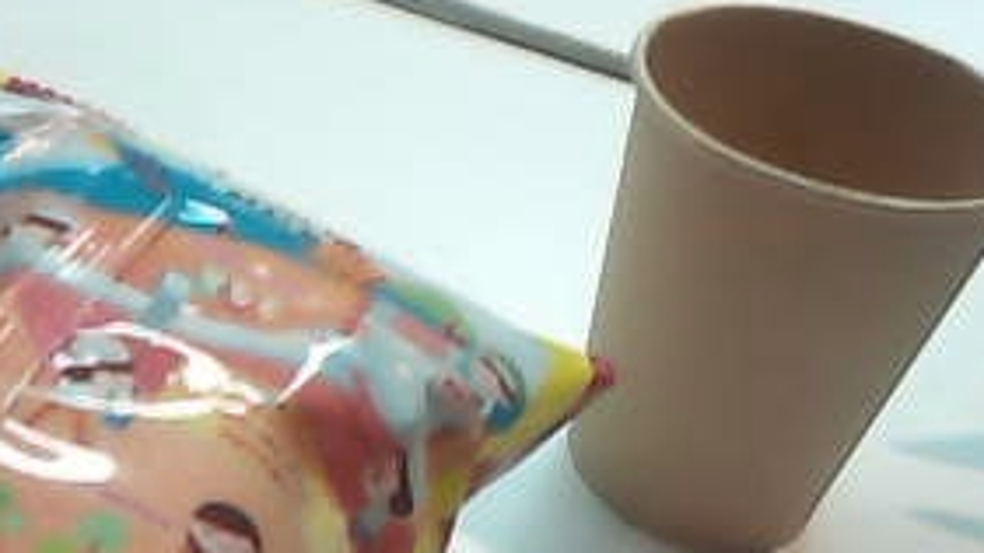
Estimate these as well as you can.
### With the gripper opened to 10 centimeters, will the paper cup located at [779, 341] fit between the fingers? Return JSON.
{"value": true}

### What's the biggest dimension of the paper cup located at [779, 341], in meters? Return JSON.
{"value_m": 0.108}

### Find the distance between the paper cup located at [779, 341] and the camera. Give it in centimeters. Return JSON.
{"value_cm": 28.5}

